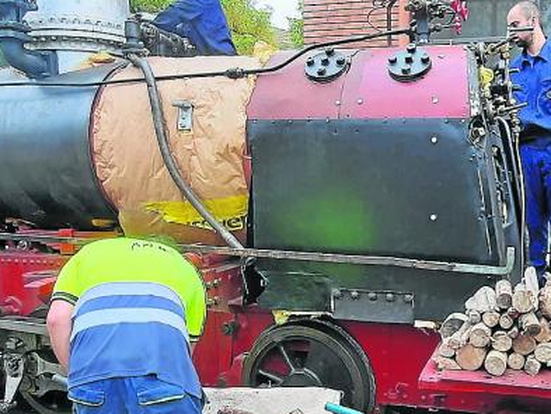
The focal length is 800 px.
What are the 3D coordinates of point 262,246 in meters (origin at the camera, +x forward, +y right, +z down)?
(4.26, -0.07, 0.21)

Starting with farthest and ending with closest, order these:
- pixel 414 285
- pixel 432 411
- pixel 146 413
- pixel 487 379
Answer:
pixel 432 411, pixel 414 285, pixel 487 379, pixel 146 413

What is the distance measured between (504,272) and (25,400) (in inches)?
140

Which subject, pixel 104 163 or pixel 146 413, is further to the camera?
pixel 104 163

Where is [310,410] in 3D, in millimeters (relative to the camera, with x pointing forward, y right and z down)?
(3449, 153, 890)

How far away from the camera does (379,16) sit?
28.7ft

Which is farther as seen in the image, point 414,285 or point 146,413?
point 414,285

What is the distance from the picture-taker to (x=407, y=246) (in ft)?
13.0

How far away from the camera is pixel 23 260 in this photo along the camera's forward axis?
506cm

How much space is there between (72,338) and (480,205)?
205cm

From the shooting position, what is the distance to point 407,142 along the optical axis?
3.90 meters

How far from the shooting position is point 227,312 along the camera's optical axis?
4.57 meters

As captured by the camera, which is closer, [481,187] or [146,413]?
[146,413]

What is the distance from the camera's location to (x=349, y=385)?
13.8ft

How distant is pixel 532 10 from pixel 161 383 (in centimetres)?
401

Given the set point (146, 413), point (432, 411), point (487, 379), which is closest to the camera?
point (146, 413)

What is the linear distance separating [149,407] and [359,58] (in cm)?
239

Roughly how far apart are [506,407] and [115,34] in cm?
343

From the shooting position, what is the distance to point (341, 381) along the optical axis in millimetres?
4219

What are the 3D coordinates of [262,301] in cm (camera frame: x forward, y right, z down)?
(433, -7, 51)

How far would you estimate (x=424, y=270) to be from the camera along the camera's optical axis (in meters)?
3.99

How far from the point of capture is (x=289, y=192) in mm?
4133

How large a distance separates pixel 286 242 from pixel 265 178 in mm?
349
